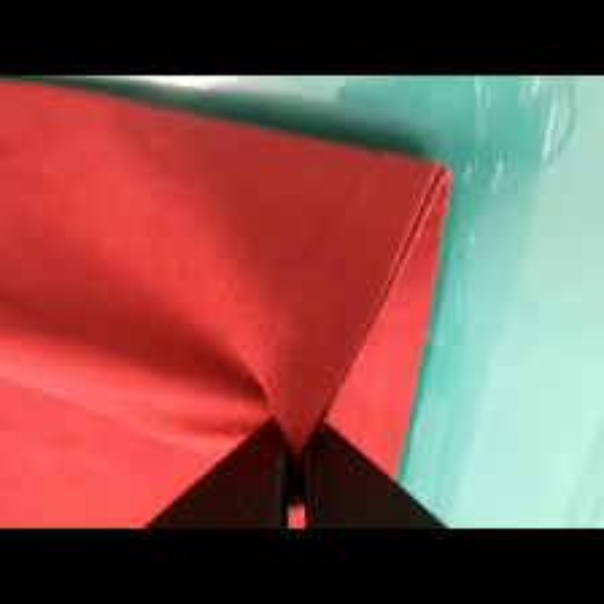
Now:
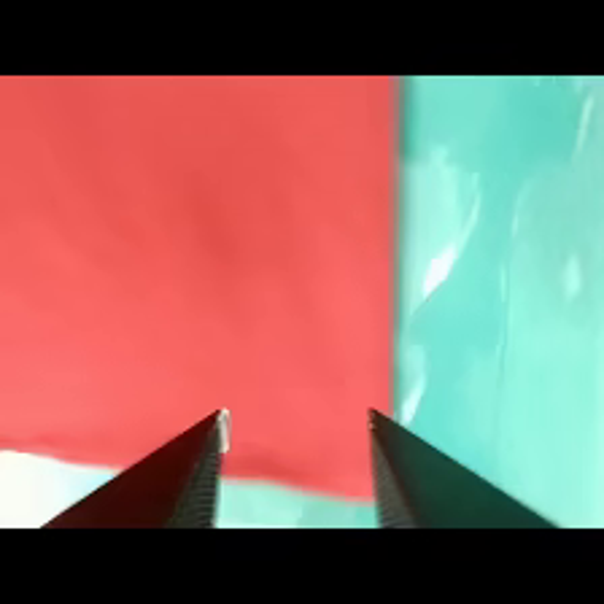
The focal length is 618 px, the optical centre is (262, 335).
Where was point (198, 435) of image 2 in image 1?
on the gripper
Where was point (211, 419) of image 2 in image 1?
on the gripper
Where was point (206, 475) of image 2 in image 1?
on the gripper
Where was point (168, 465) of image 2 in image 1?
on the gripper
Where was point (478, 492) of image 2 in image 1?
on the gripper
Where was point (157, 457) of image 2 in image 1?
on the gripper
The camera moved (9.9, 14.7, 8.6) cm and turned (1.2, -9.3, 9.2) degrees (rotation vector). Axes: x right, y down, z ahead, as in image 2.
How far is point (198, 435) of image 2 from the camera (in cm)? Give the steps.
In image 1: it moves with the camera, so can't triangulate
Depth ≈ 14.7 cm
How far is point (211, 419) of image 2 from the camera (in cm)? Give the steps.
In image 1: it moves with the camera, so can't triangulate
Depth ≈ 15.9 cm
